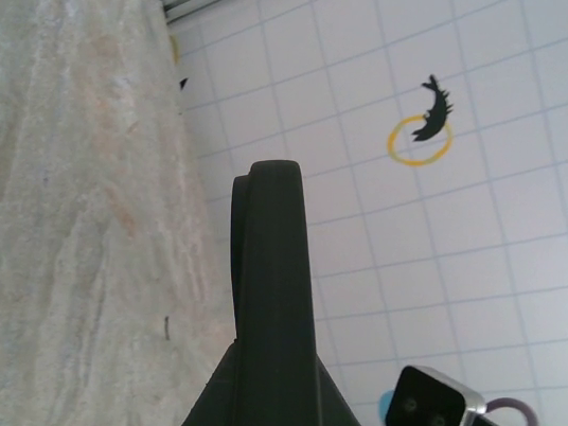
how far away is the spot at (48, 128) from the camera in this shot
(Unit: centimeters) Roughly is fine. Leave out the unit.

34

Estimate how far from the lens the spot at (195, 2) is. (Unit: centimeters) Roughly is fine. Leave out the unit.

61

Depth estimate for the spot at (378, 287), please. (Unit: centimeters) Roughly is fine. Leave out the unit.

59

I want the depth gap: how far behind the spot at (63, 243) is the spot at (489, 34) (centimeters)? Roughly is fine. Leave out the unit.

20

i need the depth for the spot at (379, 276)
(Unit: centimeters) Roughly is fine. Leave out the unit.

59

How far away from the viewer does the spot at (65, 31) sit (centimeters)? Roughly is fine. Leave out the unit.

38

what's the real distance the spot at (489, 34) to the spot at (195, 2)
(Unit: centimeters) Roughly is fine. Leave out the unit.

40

